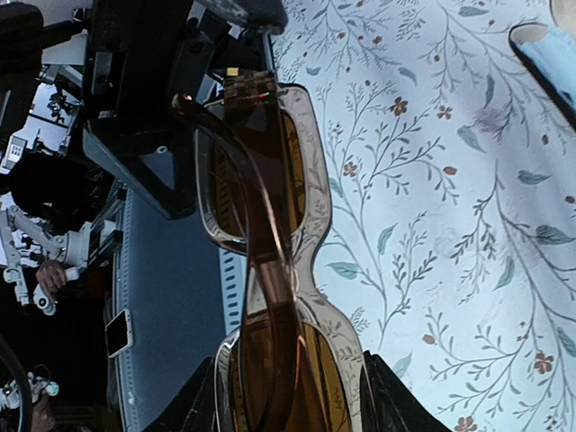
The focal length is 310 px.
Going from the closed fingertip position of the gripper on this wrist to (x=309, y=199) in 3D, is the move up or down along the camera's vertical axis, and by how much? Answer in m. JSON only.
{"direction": "up", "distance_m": 0.057}

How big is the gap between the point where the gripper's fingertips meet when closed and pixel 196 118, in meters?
0.091

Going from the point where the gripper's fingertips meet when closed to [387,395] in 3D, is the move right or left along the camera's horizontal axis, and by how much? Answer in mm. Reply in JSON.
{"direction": "right", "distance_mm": 23}

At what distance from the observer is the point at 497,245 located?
18.6 cm

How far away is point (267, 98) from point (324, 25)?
13.29 inches

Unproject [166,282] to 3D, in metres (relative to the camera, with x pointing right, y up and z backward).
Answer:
(-0.199, -0.110, -0.465)

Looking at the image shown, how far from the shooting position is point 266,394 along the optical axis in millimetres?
74

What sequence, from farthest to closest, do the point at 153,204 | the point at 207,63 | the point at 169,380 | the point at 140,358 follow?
1. the point at 140,358
2. the point at 169,380
3. the point at 207,63
4. the point at 153,204

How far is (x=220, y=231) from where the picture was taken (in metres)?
0.099

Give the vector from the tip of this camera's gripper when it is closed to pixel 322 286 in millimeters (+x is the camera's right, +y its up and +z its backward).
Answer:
(29, -15, -185)

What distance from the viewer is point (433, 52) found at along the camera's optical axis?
24.8 centimetres

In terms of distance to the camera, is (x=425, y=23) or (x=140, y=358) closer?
(x=425, y=23)

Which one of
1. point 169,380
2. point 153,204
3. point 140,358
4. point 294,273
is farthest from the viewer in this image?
point 140,358

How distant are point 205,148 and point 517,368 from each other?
9.19 inches

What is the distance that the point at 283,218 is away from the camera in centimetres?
9.2

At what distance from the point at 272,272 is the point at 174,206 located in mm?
66

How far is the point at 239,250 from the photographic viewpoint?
9.8 cm

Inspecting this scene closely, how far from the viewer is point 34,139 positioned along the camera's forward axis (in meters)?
2.432

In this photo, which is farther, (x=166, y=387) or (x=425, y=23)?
(x=166, y=387)

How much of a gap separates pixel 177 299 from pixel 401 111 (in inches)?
15.46

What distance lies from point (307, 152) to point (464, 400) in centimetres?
21.1

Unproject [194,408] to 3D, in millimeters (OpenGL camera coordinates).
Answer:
(-23, -47, -62)

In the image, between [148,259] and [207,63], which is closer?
[207,63]

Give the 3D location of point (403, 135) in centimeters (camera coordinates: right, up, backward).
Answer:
(10.2, 7.0, -25.6)

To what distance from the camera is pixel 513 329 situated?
16.4 cm

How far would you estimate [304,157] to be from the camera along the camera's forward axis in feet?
0.326

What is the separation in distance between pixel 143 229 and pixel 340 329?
1.888ft
